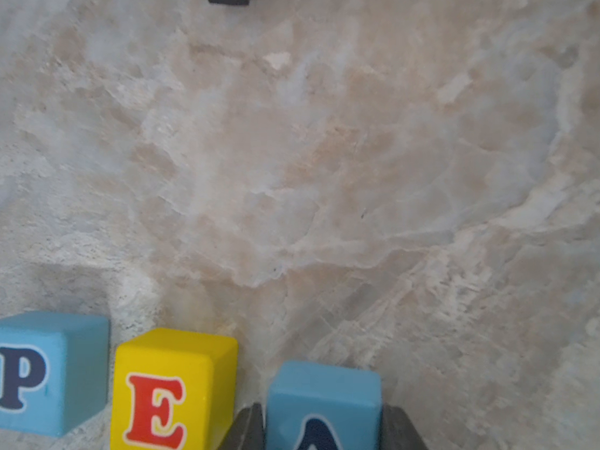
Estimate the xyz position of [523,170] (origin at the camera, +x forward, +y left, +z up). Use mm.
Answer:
(102, -66, 15)

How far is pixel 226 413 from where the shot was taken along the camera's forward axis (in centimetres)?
11.4

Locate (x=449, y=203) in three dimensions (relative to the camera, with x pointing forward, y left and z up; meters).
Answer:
(0.107, -0.045, 0.006)

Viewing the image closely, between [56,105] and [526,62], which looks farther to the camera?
[56,105]

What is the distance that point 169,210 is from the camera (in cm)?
12.6

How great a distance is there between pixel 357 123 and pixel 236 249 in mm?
54

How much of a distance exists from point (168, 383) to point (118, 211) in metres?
0.06

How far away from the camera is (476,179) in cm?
10.5

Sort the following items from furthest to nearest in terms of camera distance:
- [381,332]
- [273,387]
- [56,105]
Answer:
[56,105]
[381,332]
[273,387]

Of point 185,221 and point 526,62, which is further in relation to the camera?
point 185,221

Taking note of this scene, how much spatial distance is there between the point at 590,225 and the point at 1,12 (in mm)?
210

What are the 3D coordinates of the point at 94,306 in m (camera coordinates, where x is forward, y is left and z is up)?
(0.132, 0.071, -0.026)

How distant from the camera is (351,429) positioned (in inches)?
3.29

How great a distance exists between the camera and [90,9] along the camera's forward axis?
0.13 meters

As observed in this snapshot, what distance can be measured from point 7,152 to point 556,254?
18.7cm

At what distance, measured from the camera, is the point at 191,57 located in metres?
0.12

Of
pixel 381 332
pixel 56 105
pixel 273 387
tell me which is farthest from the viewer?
pixel 56 105

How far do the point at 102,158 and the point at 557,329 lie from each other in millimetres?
154

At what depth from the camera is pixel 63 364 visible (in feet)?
0.37

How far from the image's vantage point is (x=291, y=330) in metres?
0.12

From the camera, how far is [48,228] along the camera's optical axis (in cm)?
13.5

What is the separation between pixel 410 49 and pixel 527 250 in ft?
0.22

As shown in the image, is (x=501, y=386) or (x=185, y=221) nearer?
(x=501, y=386)
